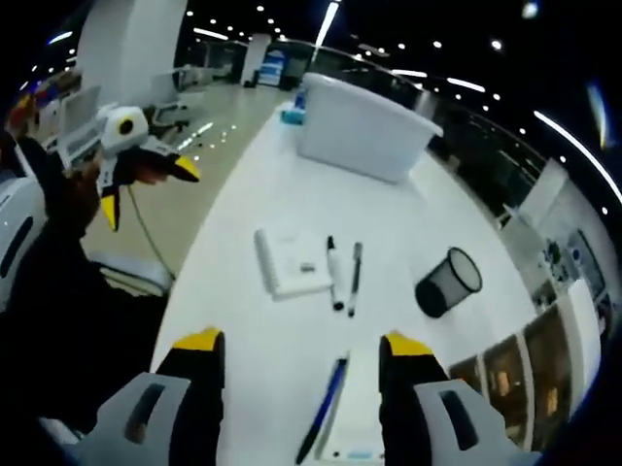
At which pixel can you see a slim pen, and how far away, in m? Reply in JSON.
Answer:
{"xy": [327, 400], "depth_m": 0.175}

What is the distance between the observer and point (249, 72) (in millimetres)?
4726

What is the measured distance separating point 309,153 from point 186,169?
0.384 m

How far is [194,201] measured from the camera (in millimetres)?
1550

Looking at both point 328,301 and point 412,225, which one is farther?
point 412,225

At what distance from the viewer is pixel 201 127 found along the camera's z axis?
2.485 meters

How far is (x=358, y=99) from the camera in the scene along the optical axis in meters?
0.400

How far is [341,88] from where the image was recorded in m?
0.383

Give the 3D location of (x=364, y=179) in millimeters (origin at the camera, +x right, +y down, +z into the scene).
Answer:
(175, -180, 569)

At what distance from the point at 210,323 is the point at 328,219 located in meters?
0.273

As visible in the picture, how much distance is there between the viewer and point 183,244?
1254 millimetres

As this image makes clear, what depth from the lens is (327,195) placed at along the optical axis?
0.446m

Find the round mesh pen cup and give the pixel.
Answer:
(448, 282)

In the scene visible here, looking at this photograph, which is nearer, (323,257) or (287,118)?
(323,257)

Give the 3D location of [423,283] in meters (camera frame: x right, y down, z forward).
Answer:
(0.204, 0.076, 0.309)

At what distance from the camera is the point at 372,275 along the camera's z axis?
0.322 metres

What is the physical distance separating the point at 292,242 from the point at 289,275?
0.199ft

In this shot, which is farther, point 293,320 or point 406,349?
point 293,320

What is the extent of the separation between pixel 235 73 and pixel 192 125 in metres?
4.525
